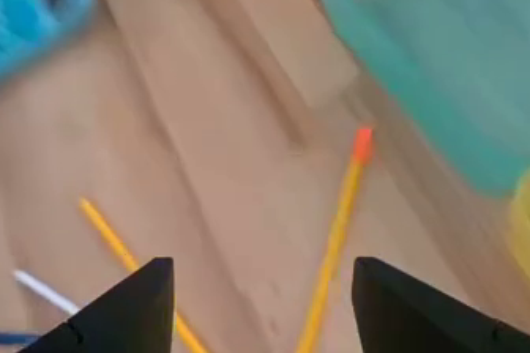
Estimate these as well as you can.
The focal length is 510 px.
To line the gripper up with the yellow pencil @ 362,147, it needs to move 73 millimeters to the right.
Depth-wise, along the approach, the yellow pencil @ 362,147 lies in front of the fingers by 210 millimeters.
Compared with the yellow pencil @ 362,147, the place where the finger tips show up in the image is lower.
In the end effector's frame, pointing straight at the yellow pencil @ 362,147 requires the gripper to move down.
